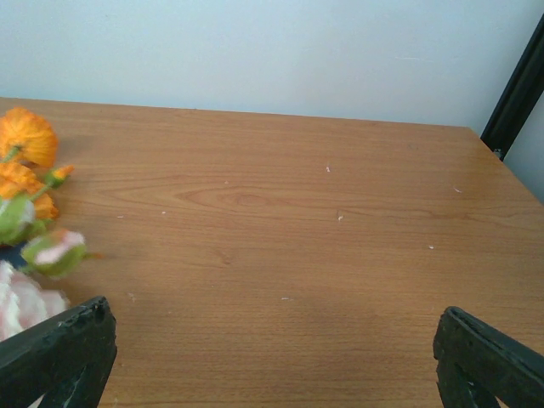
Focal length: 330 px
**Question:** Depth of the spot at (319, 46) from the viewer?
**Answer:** That's 407 mm.

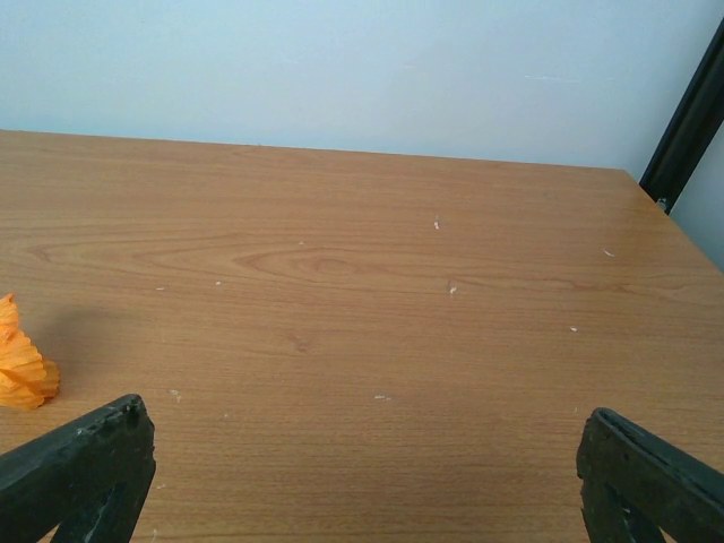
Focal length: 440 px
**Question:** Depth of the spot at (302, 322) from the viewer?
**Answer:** That's 261 mm.

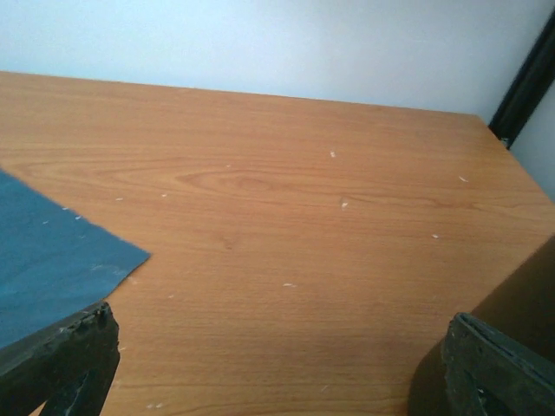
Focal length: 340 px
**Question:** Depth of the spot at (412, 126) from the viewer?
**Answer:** That's 412 mm.

